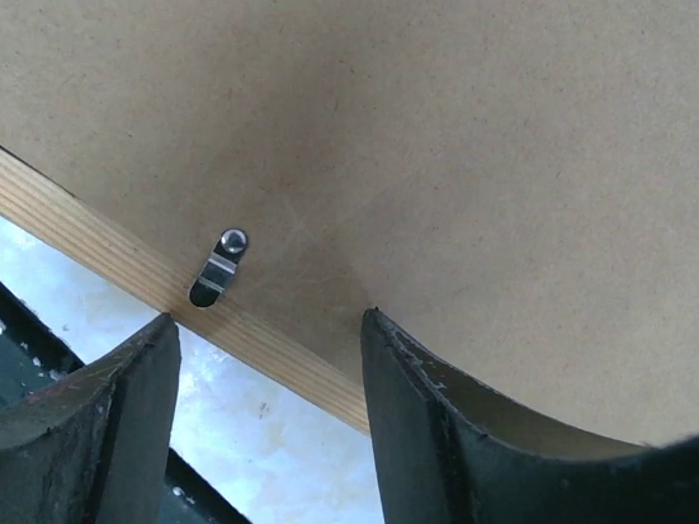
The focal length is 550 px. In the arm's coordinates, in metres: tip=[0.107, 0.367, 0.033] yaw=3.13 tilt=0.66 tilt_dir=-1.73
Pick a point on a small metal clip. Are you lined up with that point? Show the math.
Small metal clip: pixel (218, 270)
Where the gripper would land if lowered vertically: (267, 312)
Error right in the picture ≈ -0.013 m
Error up in the picture ≈ 0.014 m
Picture right, in the arm's axes = (cos(yaw), sin(yaw)) = (cos(3.13), sin(3.13)) = (-1.000, 0.012)
Picture up, in the arm's axes = (-sin(yaw), cos(yaw)) = (-0.012, -1.000)
Move = error right × picture right + error up × picture up = -0.013 × (-1.000, 0.012) + 0.014 × (-0.012, -1.000) = (0.013, -0.014) m
Target = tip + move = (0.107, 0.367) + (0.013, -0.014) = (0.120, 0.353) m
Distance to move = √(0.013² + (-0.014)²) = 0.019 m
Lined up (within 0.02 m)? 0.019 < 0.02, so yes
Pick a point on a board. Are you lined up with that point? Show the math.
Board: pixel (495, 124)
Where the gripper would land if lowered vertically: (267, 312)
Error right in the picture ≈ 0.061 m
Error up in the picture ≈ 0.053 m
Picture right, in the arm's axes = (cos(yaw), sin(yaw)) = (cos(3.13), sin(3.13)) = (-1.000, 0.012)
Picture up, in the arm's axes = (-sin(yaw), cos(yaw)) = (-0.012, -1.000)
Move = error right × picture right + error up × picture up = 0.061 × (-1.000, 0.012) + 0.053 × (-0.012, -1.000) = (-0.062, -0.052) m
Target = tip + move = (0.107, 0.367) + (-0.062, -0.052) = (0.045, 0.315) m
Distance to move = √((-0.062)² + (-0.052)²) = 0.081 m
Lined up (within 0.02 m)? 0.081 ≥ 0.02, so no
